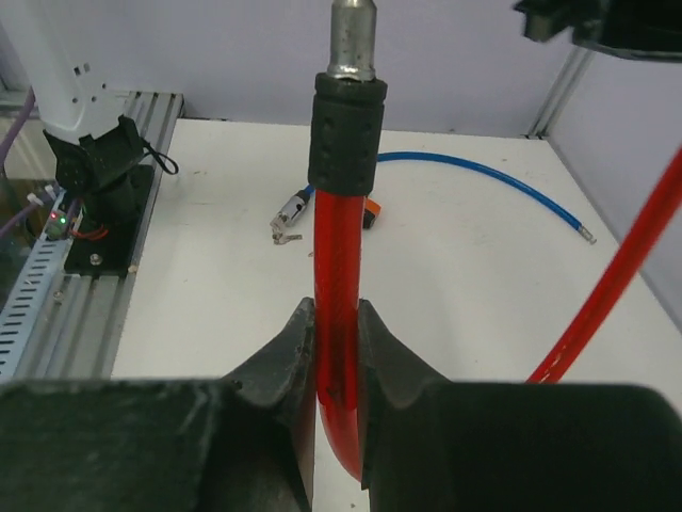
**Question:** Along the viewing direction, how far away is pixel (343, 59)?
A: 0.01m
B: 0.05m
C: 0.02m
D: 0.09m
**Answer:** D

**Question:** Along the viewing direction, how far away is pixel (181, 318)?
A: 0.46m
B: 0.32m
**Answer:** A

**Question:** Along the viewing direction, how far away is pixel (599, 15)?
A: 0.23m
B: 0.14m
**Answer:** B

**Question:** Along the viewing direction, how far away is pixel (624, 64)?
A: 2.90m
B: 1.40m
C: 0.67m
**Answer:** C

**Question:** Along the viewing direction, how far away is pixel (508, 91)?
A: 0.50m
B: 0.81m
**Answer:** B

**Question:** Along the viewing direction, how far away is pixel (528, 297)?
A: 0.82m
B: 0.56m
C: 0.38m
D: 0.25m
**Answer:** B

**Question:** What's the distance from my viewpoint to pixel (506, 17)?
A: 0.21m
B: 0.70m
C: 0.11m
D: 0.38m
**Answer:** B

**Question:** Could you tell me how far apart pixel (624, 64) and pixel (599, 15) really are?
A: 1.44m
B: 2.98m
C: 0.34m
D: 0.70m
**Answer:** D

